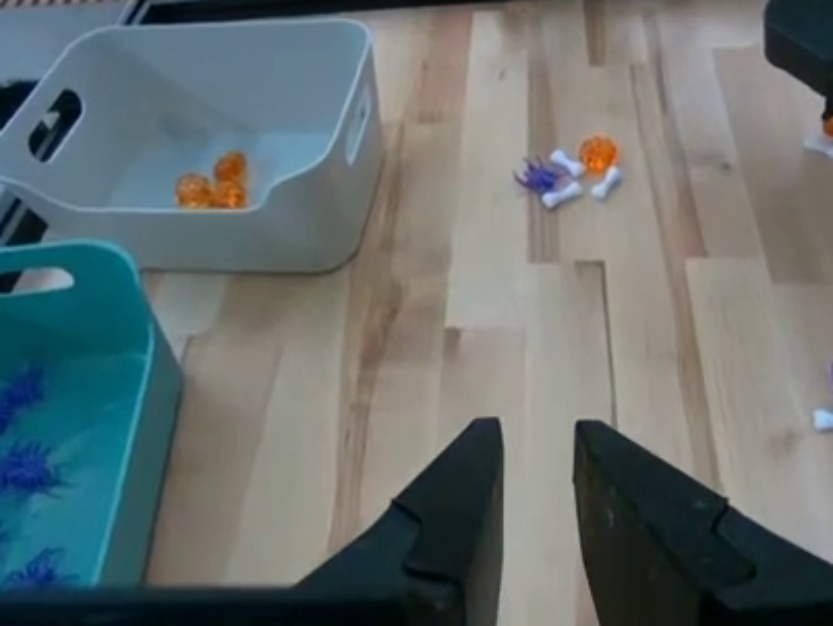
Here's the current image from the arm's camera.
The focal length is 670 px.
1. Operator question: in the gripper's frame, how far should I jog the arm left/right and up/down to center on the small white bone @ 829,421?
5.9 inches to the right, 3.5 inches down
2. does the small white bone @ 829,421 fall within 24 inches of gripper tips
Yes
